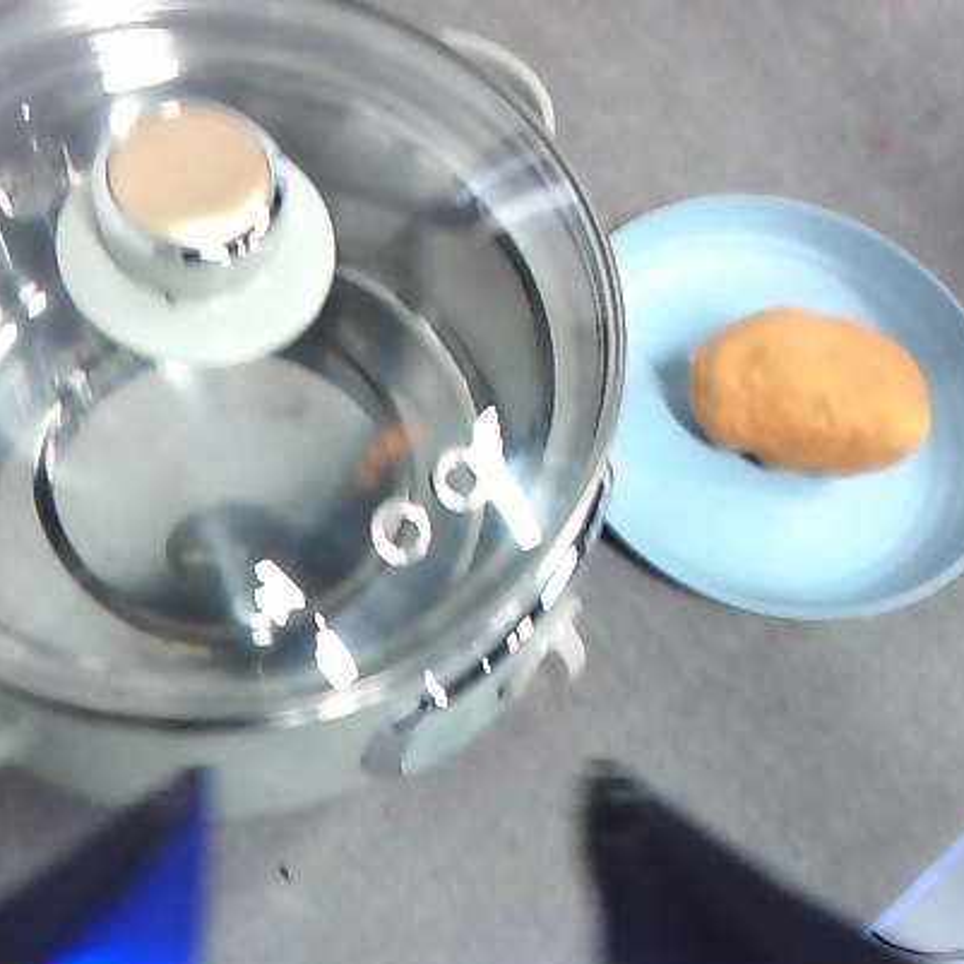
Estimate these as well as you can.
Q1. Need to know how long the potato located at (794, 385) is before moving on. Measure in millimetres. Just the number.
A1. 89

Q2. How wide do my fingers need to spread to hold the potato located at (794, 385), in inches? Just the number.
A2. 2.5

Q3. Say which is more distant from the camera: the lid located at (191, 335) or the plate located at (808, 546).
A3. plate

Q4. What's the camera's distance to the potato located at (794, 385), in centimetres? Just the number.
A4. 42.7

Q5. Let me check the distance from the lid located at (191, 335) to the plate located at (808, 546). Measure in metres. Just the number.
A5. 0.292

